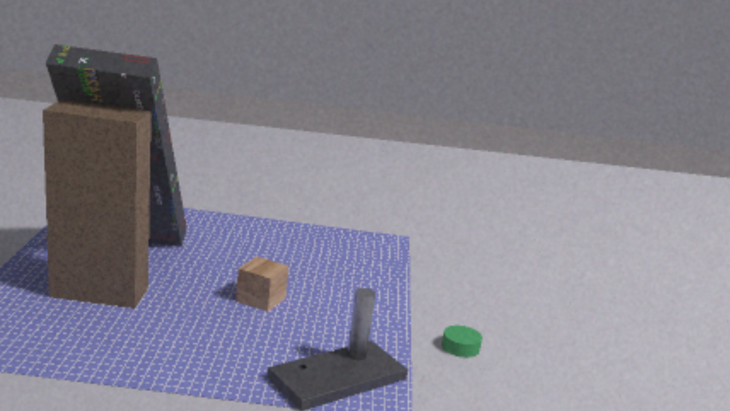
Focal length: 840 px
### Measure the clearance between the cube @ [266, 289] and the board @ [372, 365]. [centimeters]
9.5

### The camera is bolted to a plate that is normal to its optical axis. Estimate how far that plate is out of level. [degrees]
70

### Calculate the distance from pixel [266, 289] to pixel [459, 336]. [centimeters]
17.8

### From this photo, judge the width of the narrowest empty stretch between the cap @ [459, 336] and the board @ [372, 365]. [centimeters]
6.2

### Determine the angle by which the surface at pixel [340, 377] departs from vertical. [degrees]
89

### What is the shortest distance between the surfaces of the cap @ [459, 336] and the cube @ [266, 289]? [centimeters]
15.5

